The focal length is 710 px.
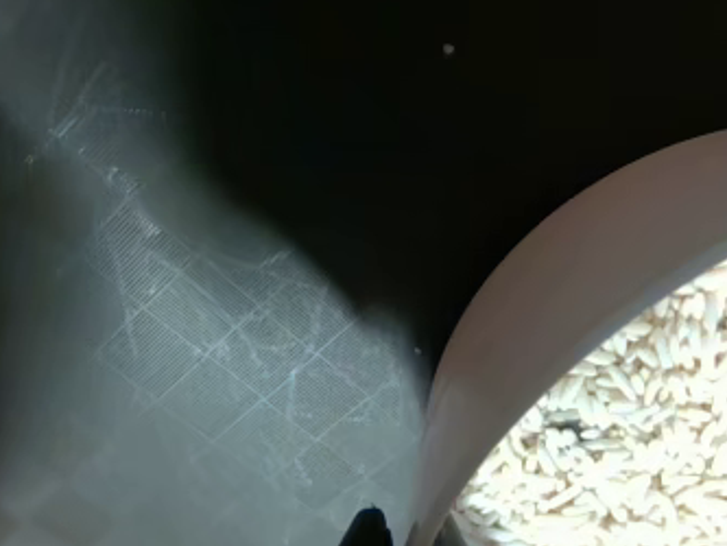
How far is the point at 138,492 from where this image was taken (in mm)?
127

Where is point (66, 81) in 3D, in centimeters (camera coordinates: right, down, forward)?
(-3.9, -2.5, 9.7)

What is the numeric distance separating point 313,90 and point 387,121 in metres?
0.01

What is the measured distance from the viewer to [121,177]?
10.3 centimetres

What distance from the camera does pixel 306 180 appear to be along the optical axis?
0.341 feet

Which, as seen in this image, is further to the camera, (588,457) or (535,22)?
(588,457)

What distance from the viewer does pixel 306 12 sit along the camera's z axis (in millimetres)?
94

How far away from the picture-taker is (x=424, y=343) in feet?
0.38

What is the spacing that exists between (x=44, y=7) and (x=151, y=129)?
0.063 feet

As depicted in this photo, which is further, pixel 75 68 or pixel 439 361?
pixel 439 361

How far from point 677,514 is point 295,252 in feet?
0.27

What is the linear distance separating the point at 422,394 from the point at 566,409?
0.02 meters

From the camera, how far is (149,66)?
0.317 feet

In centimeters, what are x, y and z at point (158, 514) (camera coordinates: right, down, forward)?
(-3.8, 4.4, 13.0)

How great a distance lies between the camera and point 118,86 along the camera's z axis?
97 mm

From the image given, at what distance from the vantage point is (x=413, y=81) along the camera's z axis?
0.323ft

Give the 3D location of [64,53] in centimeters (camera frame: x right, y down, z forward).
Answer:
(-3.9, -2.9, 9.5)

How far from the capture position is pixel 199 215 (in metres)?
0.10

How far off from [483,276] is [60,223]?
0.210 ft

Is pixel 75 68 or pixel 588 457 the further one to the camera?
pixel 588 457

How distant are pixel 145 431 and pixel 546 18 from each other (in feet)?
0.30
